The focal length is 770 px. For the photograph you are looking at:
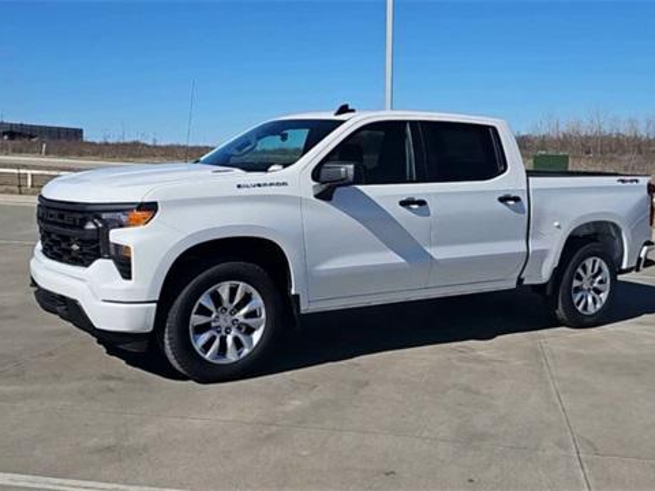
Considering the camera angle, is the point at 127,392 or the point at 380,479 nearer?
the point at 380,479

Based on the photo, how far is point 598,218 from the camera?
748cm

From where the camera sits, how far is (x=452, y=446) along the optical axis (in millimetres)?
4418

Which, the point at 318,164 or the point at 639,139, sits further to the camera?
the point at 639,139

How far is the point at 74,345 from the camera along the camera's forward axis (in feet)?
21.0

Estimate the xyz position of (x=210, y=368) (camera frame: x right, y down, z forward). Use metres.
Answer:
(-0.82, 0.87, 5.46)

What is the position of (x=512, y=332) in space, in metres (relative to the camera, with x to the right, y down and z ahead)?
(1.75, 0.82, 7.30)

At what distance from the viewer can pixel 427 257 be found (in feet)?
20.8

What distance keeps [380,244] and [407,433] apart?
186 cm

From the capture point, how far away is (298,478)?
396 centimetres

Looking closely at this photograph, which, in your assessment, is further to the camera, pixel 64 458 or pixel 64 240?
pixel 64 240

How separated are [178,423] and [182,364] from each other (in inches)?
27.9

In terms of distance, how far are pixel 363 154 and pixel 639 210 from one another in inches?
133

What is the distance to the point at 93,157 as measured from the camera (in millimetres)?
53794

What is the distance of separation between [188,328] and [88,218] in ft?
3.28

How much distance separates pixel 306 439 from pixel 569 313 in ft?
12.5

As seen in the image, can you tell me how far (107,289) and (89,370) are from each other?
95cm

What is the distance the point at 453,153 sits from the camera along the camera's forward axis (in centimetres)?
664

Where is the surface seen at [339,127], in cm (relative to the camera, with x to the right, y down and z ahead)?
(9, -93, 610)

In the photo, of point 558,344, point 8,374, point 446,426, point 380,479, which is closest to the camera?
point 380,479

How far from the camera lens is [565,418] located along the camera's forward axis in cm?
493

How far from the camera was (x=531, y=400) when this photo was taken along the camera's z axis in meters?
5.27

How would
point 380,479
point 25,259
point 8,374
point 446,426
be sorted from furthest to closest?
point 25,259 → point 8,374 → point 446,426 → point 380,479
